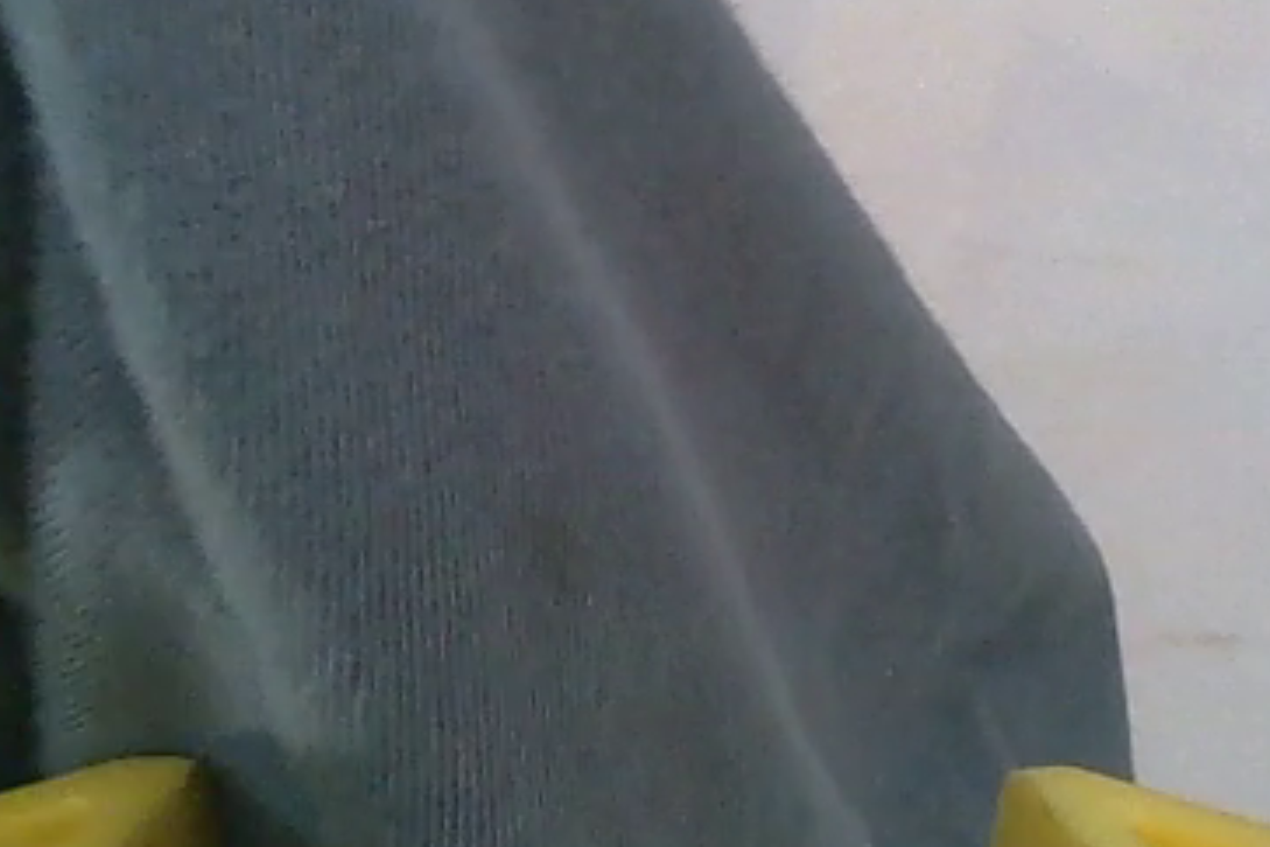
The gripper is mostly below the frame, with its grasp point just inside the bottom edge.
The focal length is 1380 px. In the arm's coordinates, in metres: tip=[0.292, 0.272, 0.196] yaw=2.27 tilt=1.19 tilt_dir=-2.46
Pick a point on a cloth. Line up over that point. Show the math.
Cloth: at (208, 260)
Where the gripper would land: (604, 831)
Offset right in the image ≈ -0.021 m
Offset up in the image ≈ 0.010 m
Image right, in the arm's axes = (cos(yaw), sin(yaw)) = (cos(2.27), sin(2.27)) = (-0.644, 0.765)
Image up, in the arm's axes = (-sin(yaw), cos(yaw)) = (-0.765, -0.644)
Move = offset right × image right + offset up × image up = -0.021 × (-0.644, 0.765) + 0.010 × (-0.765, -0.644) = (0.006, -0.023) m
Target = tip + move = (0.292, 0.272) + (0.006, -0.023) = (0.298, 0.249) m
Distance to move = √(0.006² + (-0.023)²) = 0.024 m
Already lined up (within 0.02 m)? 0.024 ≥ 0.02, so no
